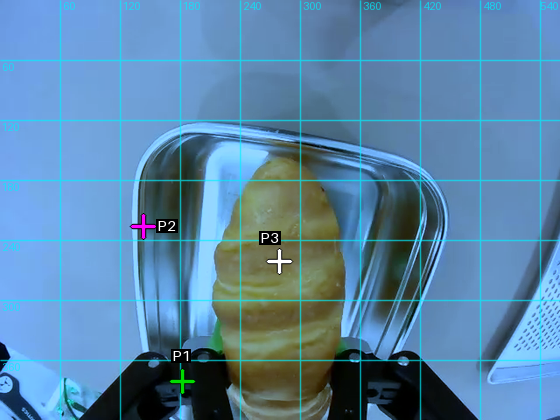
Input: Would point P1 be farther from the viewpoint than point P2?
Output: no
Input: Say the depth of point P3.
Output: ~9.6 cm
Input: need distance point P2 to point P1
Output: ~6.9 cm
